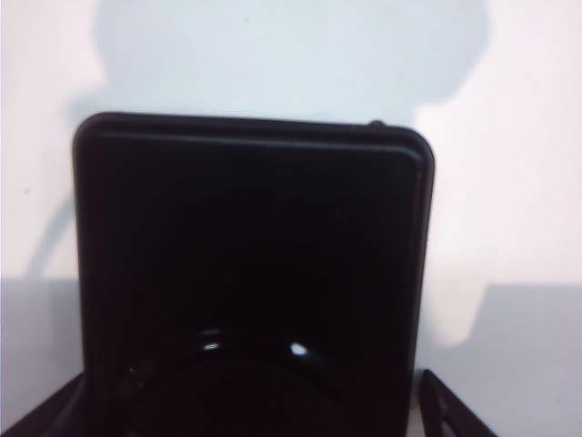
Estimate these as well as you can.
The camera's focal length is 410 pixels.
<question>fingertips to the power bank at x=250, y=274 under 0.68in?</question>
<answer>nope</answer>
